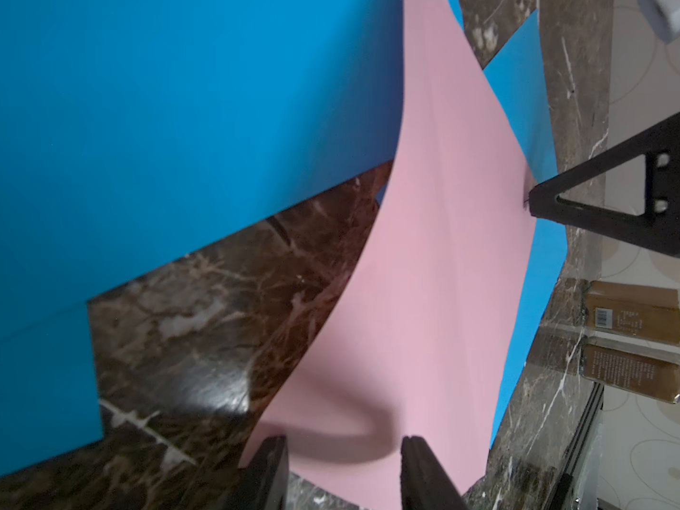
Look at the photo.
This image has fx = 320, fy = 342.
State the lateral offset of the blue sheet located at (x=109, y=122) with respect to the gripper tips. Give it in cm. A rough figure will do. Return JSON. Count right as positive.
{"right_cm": -5}
